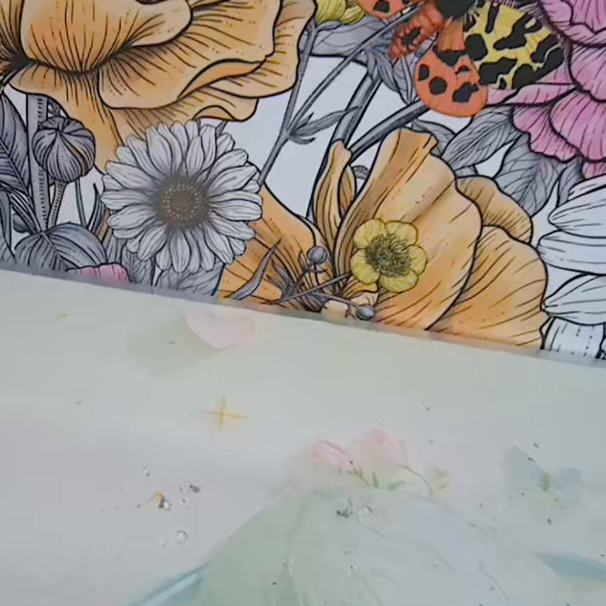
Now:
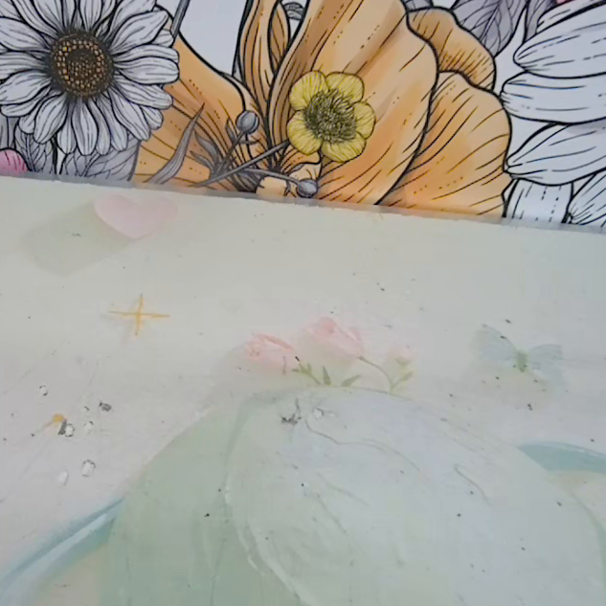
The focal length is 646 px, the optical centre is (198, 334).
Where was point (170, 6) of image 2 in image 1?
[259, 162]
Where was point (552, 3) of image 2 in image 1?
[581, 178]
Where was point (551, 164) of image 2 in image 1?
[585, 307]
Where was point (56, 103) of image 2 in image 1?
[158, 231]
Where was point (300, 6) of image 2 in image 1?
[365, 168]
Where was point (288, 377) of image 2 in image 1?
[343, 477]
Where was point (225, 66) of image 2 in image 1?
[300, 210]
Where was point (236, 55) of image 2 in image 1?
[311, 202]
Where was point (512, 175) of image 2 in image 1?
[549, 314]
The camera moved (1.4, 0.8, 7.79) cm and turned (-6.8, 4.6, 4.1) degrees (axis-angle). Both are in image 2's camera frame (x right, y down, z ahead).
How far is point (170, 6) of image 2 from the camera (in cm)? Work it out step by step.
Match in image 1: (259, 162)
Lens distortion: small, but non-square pixels can throw off triangulation
Estimated depth ≈ 39.9 cm
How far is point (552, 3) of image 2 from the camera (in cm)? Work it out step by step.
Match in image 1: (581, 178)
Lens distortion: small, but non-square pixels can throw off triangulation
Estimated depth ≈ 38.4 cm
